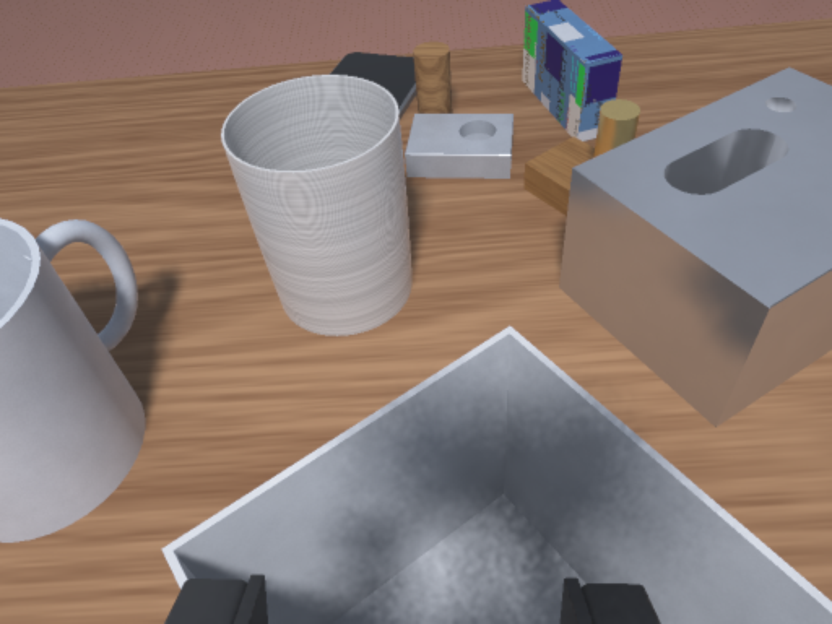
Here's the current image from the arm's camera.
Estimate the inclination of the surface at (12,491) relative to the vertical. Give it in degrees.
0°
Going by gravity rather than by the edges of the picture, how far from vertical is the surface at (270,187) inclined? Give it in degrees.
0°
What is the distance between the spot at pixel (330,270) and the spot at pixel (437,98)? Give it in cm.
19.3cm
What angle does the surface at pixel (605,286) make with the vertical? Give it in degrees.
0°
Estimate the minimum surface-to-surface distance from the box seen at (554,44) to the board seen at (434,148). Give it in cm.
3.6cm
